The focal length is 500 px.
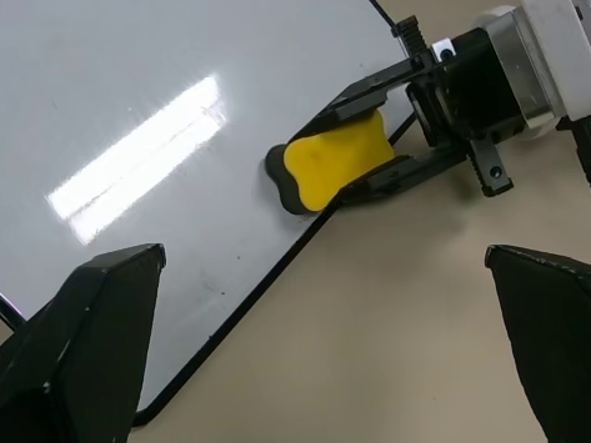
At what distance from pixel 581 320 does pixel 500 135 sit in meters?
0.176

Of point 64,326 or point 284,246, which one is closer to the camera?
point 64,326

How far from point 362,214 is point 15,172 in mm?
163

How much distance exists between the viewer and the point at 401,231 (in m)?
0.259

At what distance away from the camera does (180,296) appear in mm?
197

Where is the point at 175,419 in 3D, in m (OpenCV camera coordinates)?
(-0.046, 0.077, 0.189)

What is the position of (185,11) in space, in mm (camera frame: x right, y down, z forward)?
(-54, -104, 241)

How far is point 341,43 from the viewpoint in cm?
29.0

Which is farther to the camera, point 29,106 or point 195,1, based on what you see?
point 195,1

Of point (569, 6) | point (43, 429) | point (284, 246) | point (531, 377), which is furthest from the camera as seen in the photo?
point (284, 246)

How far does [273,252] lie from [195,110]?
7.5cm

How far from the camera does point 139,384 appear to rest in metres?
0.089

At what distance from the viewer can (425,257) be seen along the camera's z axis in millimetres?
251

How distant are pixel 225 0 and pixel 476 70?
132 mm

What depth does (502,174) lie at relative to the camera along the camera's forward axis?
0.754ft

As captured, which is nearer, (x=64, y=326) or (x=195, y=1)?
(x=64, y=326)

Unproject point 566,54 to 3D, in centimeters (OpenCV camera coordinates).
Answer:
(10.4, -6.4, 18.8)

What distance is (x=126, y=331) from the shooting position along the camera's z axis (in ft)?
0.267

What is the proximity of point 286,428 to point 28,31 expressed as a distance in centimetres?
19.2

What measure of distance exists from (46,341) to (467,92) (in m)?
0.207

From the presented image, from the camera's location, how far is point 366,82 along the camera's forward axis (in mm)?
230

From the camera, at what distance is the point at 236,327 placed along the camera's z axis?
0.214m

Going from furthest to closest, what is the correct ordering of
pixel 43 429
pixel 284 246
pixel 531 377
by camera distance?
1. pixel 284 246
2. pixel 531 377
3. pixel 43 429
